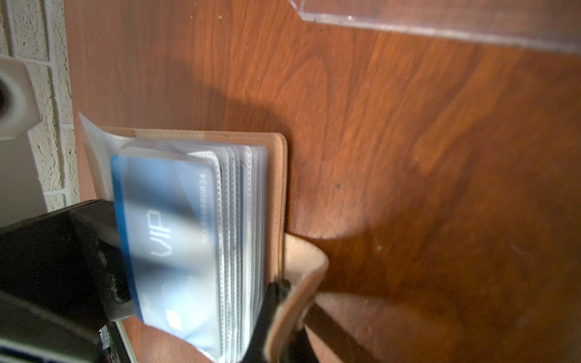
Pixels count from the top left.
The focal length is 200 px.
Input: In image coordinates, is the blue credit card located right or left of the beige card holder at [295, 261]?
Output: Left.
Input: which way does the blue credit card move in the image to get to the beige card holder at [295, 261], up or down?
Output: Down.
